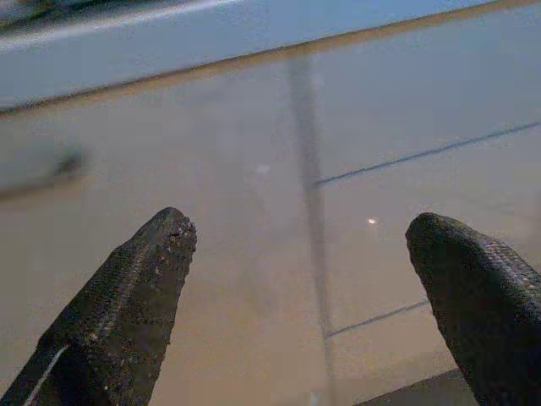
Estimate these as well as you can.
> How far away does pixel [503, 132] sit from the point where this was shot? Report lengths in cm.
36.5cm
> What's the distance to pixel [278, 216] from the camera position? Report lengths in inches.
13.4in
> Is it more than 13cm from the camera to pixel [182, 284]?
No
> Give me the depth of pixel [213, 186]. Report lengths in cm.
30.1cm
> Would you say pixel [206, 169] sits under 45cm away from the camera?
Yes
